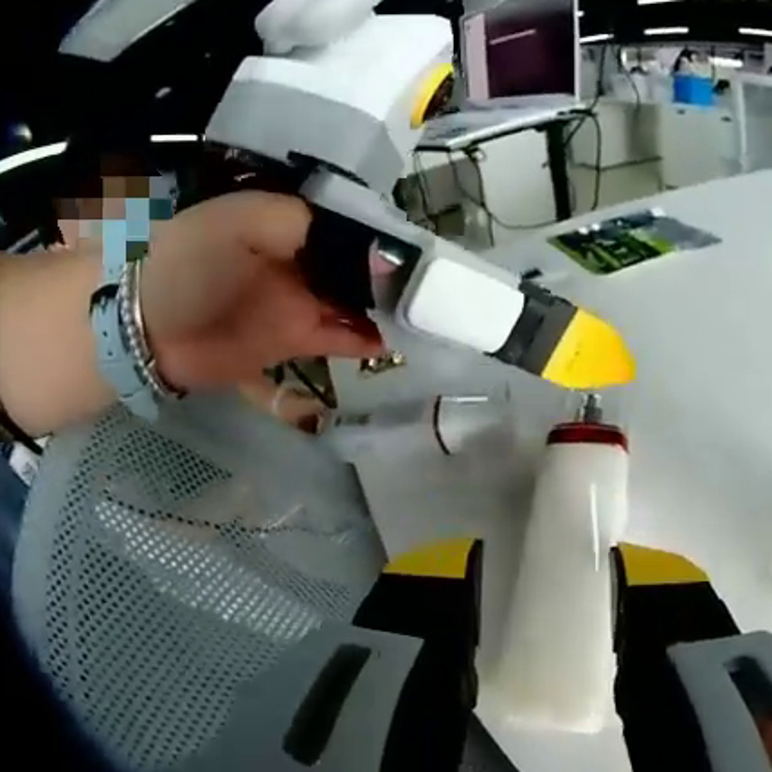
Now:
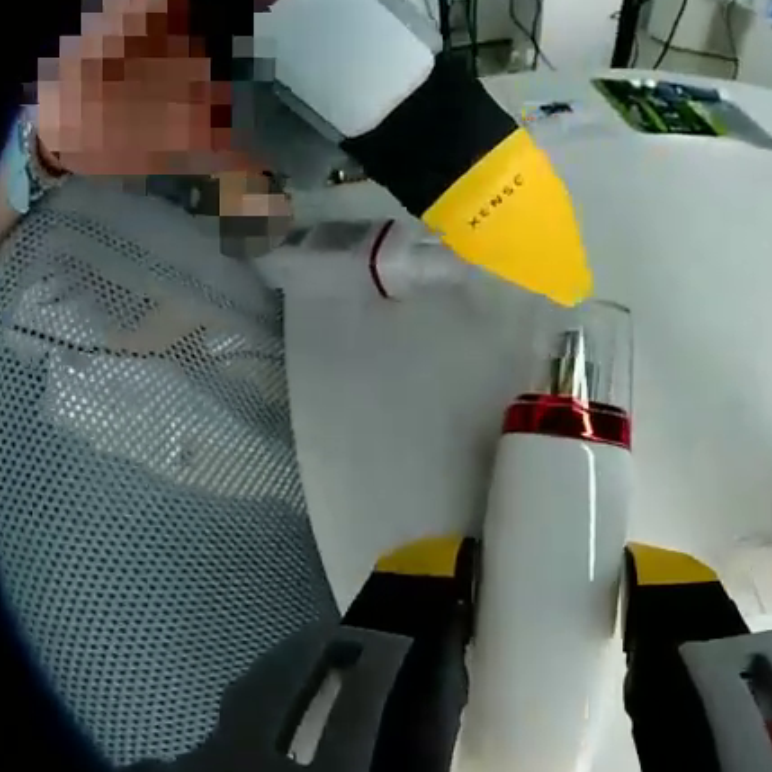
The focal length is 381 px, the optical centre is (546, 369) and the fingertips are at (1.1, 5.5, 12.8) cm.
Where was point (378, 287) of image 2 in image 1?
[442, 446]
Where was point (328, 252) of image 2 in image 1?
[395, 426]
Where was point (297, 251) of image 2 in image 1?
[367, 429]
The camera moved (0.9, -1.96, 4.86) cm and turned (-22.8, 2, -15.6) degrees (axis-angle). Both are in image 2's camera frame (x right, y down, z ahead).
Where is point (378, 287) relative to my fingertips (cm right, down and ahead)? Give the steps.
Match in image 1: (442, 446)
Lens distortion: too large to triangulate
Estimated depth ~ 15.0 cm
Right of the camera ~ -7.2 cm
Down from the camera ~ -3.6 cm
Offset = (right, down, depth) - fingertips = (-7.2, -3.6, 15.0) - (1.1, 5.5, 12.8) = (-8.3, -9.1, 2.2) cm
Would closing now pinch that exact spot? no
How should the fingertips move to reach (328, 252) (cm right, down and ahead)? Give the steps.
Match in image 1: (395, 426)
Lens distortion: too large to triangulate
Estimated depth ~ 14.0 cm
Right of the camera ~ -9.4 cm
Down from the camera ~ -5.1 cm
Offset = (right, down, depth) - fingertips = (-9.4, -5.1, 14.0) - (1.1, 5.5, 12.8) = (-10.5, -10.6, 1.2) cm
Would closing now pinch that exact spot? no
